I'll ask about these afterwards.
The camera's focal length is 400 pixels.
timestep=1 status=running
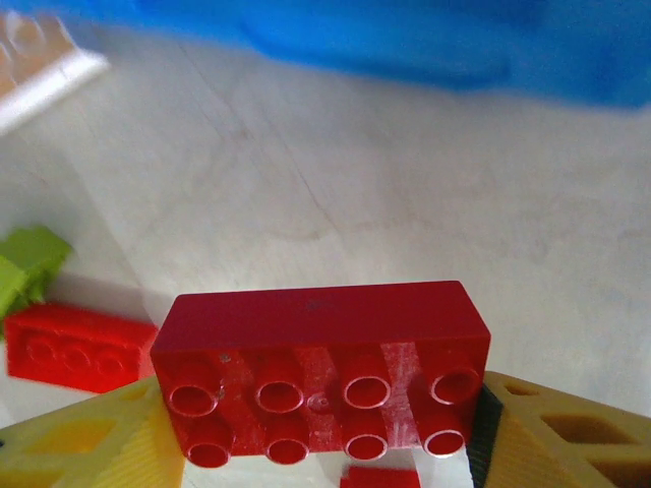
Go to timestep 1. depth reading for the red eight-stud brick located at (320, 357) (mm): 75
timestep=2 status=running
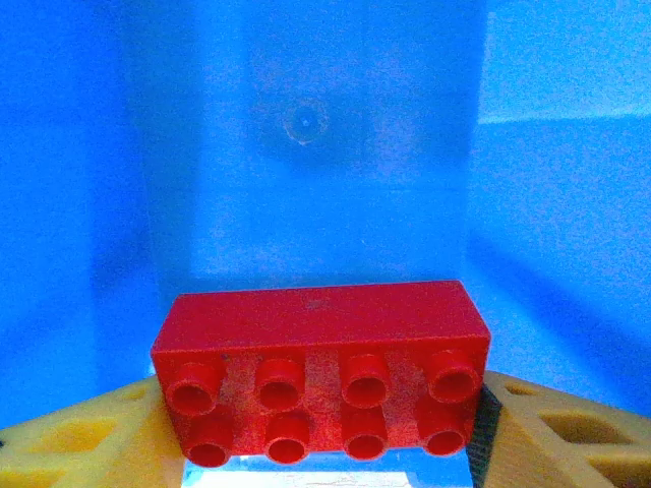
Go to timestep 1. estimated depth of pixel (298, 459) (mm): 84
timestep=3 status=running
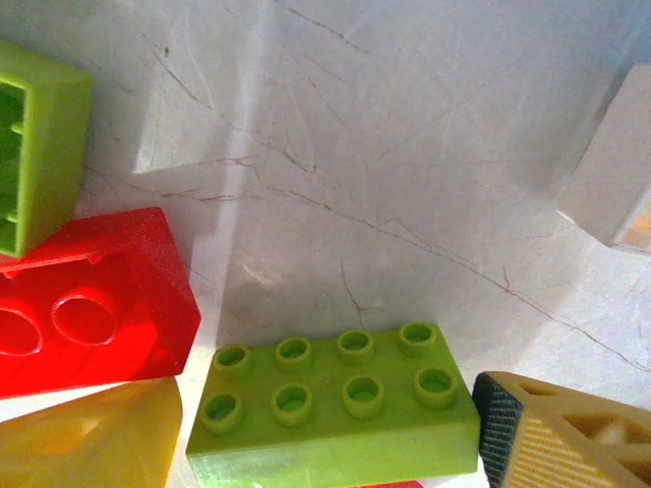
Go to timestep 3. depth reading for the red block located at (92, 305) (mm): 84
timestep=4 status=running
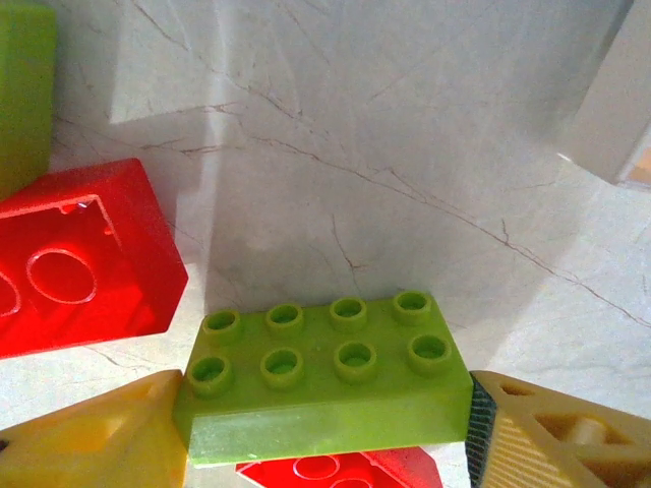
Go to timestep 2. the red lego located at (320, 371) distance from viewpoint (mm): 77
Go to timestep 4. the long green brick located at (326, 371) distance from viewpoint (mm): 87
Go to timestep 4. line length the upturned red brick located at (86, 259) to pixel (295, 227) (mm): 45
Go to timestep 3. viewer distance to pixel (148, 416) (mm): 77
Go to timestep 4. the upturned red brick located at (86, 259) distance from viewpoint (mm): 77
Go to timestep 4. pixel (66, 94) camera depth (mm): 80
